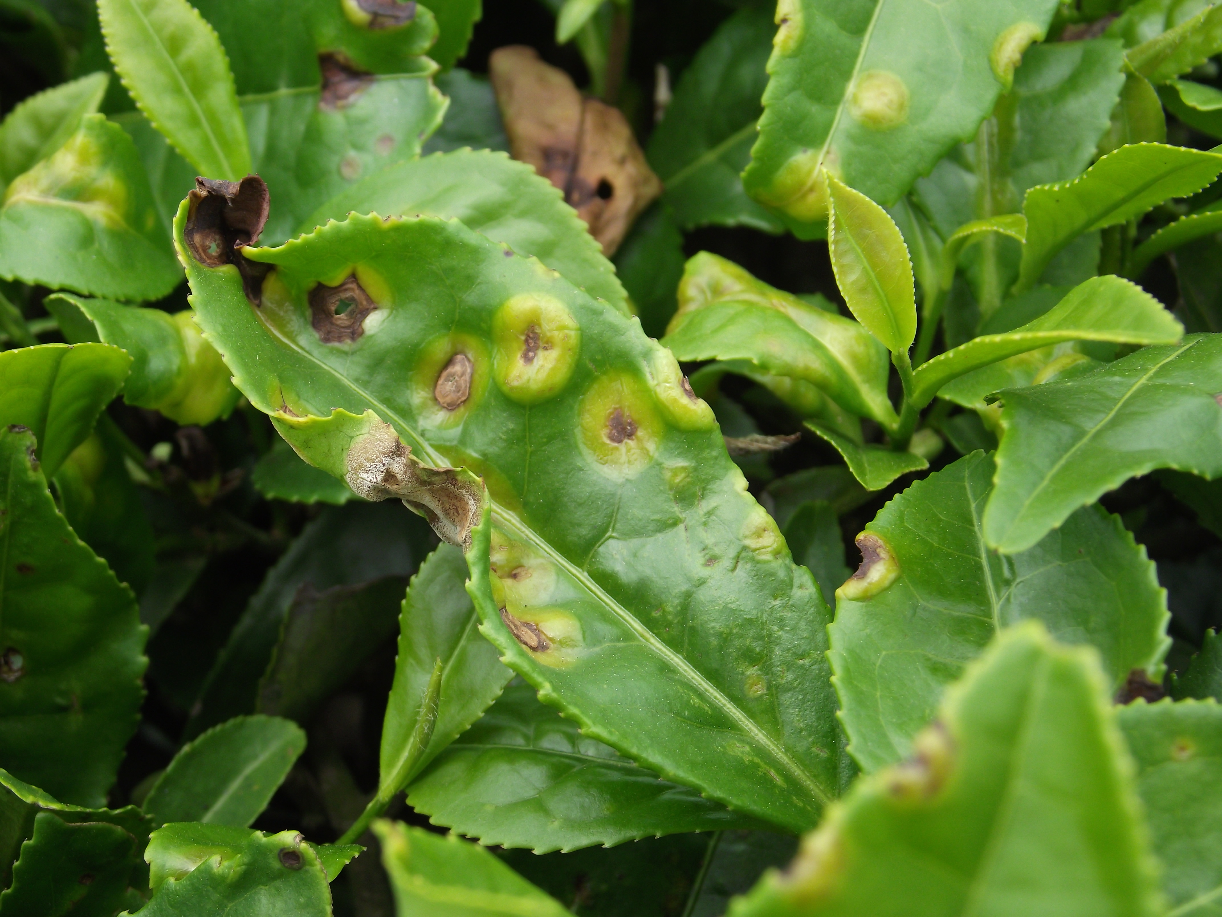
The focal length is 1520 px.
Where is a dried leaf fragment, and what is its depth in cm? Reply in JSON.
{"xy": [572, 143], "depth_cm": 17.4}
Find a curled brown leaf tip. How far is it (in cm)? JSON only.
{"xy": [229, 226], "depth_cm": 13.6}
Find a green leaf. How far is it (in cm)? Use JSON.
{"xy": [576, 501], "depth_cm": 13.4}
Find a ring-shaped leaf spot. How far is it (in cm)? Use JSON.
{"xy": [534, 347], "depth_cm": 13.5}
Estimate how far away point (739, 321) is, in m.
0.14
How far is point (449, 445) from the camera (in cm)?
13.6
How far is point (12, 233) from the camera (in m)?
0.15
